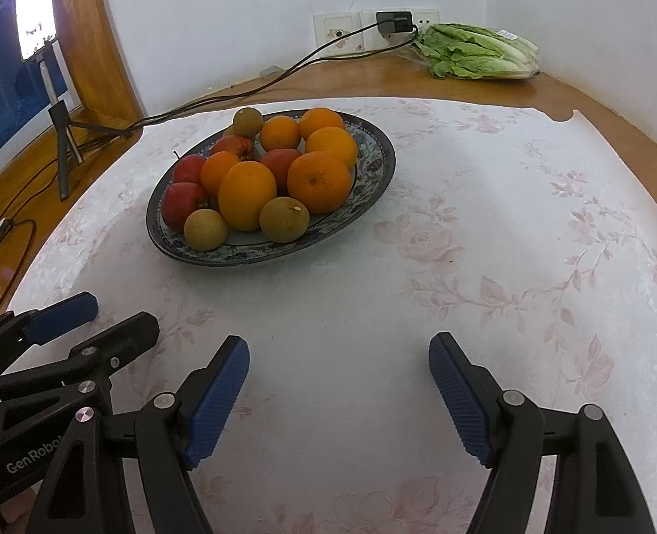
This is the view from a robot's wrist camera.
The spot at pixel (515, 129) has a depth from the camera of 8.6 inches.
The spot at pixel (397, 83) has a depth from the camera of 13.3 inches.
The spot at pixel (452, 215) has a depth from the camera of 6.5 inches.
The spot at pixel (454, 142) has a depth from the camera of 8.4 inches.
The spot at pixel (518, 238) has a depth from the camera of 5.8 inches.
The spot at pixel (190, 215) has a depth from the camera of 6.1 inches.
